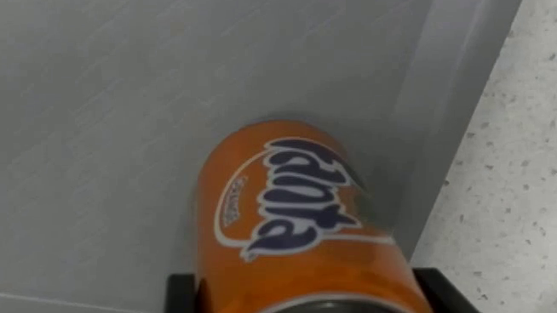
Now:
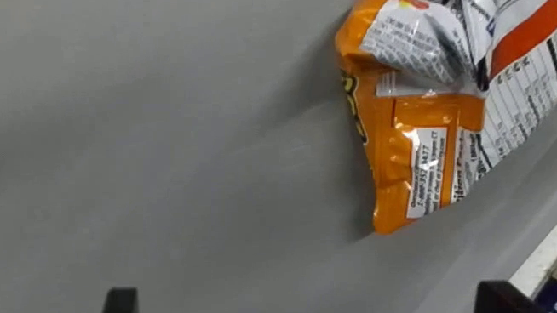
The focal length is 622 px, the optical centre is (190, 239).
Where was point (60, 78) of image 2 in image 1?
out of view
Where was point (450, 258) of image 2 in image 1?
out of view
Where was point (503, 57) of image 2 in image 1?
out of view
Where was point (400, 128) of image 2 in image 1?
out of view
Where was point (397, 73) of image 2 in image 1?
out of view
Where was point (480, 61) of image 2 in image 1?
out of view
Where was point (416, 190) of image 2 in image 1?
out of view
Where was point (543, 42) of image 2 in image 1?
out of view
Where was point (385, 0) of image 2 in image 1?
out of view
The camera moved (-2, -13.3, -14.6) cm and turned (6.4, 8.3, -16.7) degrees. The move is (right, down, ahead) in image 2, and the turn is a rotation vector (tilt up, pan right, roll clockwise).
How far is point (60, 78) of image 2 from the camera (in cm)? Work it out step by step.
Match in image 1: out of view, so can't triangulate
Estimated depth ≈ 27.9 cm
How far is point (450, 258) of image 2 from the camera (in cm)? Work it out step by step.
Match in image 1: out of view, so can't triangulate
Estimated depth ≈ 32.3 cm
